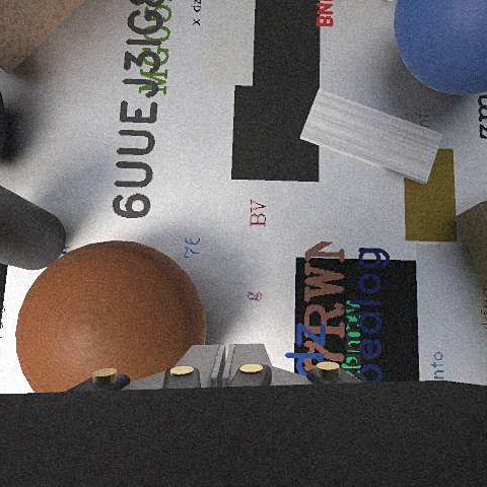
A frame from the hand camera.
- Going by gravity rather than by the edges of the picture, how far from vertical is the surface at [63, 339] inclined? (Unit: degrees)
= 80
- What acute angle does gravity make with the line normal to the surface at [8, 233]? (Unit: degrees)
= 90
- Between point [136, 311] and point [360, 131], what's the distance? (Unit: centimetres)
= 13.6
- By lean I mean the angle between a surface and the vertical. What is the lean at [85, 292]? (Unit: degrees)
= 67
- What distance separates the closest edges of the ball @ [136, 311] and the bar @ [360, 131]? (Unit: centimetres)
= 8.6
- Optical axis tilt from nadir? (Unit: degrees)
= 10
